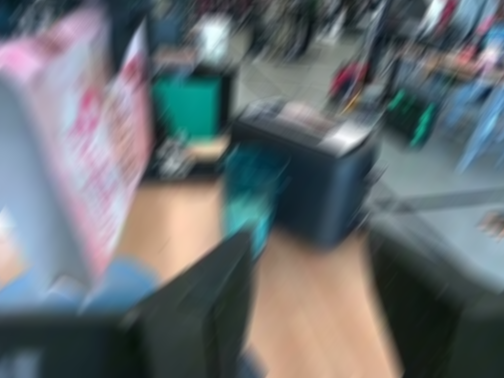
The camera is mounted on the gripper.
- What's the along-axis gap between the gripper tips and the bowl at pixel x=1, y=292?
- ~18.5 centimetres.
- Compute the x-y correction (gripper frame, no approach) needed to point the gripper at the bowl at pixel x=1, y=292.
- Left 28.5 centimetres; down 16.4 centimetres.
